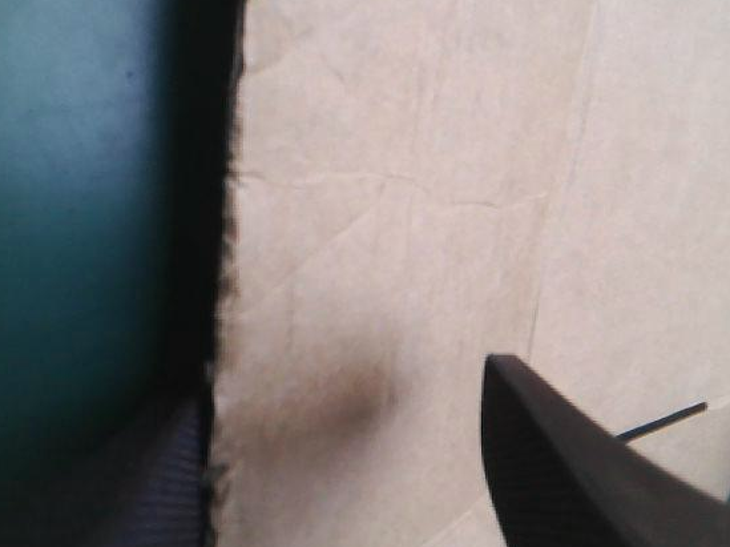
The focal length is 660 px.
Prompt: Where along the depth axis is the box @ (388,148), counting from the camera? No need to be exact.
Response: 12 centimetres

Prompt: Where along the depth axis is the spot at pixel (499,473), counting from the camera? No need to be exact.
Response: 11 centimetres

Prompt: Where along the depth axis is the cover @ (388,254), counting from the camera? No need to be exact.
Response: 13 centimetres

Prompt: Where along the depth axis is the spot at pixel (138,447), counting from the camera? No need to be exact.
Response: 9 centimetres

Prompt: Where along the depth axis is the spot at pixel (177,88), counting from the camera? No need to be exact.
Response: 9 centimetres

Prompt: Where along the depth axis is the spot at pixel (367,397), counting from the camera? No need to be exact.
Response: 14 centimetres

